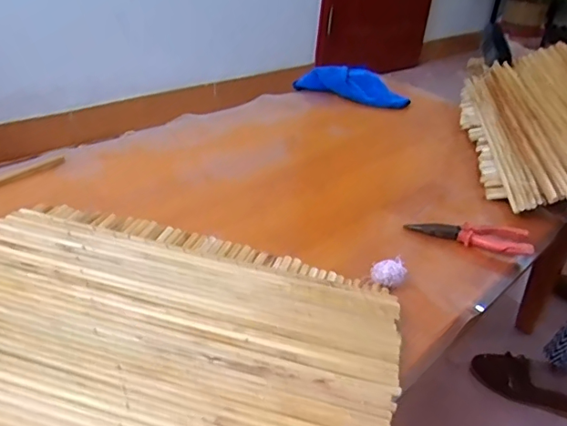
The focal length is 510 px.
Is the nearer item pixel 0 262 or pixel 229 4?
pixel 0 262

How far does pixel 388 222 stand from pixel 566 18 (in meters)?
2.346

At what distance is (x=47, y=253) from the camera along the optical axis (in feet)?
1.746

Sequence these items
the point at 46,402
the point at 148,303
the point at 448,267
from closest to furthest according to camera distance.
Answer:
the point at 46,402, the point at 148,303, the point at 448,267

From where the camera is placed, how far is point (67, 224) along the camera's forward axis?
57.5 centimetres

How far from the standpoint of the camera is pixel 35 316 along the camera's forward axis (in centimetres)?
46.4

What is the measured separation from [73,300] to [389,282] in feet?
1.051

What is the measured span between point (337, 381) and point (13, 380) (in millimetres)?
262

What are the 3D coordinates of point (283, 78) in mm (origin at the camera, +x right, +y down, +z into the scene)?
(-2, -500, 1911)

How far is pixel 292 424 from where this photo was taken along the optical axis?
0.393m

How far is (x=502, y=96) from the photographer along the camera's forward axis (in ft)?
3.177

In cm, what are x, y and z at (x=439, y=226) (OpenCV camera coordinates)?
(20.3, 1.7, 66.5)

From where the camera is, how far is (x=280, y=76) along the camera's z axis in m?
1.915

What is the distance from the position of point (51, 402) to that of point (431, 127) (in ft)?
2.675

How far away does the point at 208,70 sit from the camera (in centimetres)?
223.4

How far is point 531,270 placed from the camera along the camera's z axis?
116.5cm

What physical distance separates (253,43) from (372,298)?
5.907 feet

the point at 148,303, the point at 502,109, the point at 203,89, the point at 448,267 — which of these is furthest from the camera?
the point at 203,89

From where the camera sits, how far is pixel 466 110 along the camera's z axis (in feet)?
3.262

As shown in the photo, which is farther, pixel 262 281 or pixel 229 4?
pixel 229 4

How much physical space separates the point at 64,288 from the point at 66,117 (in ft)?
4.460

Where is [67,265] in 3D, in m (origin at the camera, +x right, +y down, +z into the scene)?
(-0.221, 0.053, 0.524)
